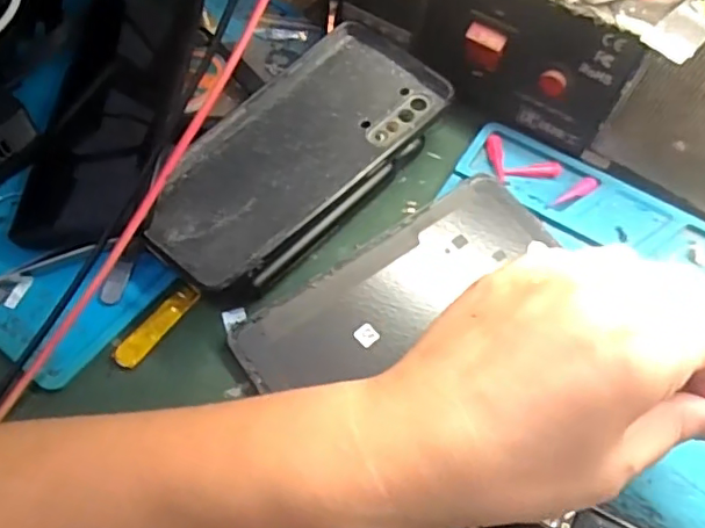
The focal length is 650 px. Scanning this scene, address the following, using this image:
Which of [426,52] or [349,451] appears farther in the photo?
[426,52]

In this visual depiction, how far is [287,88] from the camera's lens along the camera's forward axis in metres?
0.331

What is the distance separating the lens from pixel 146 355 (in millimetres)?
280

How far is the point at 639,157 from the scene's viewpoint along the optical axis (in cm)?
33.4

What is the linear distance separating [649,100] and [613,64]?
42mm

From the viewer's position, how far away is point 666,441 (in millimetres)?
226

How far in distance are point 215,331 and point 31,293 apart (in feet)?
0.287

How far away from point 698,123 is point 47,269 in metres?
0.311

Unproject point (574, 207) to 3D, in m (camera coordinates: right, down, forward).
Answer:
(0.109, -0.028, 0.329)

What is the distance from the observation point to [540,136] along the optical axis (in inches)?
13.45

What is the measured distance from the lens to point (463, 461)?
19.5 cm

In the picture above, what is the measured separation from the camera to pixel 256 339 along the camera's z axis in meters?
0.283

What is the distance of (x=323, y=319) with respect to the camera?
28.9 cm

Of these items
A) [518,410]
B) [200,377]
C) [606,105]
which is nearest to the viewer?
[518,410]

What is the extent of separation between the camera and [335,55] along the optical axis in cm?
34.0

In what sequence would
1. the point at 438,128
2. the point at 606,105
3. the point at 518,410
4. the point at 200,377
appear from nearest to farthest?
the point at 518,410
the point at 200,377
the point at 606,105
the point at 438,128

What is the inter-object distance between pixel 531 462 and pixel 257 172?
0.181 metres

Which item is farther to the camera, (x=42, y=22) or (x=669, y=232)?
(x=42, y=22)

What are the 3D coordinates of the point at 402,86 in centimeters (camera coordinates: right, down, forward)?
(2.5, -9.1, 33.4)

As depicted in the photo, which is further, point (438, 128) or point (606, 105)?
point (438, 128)

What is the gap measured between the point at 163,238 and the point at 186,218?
1.5 cm

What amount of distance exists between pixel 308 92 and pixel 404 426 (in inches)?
7.64

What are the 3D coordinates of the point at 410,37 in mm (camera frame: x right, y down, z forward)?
(29, -115, 334)
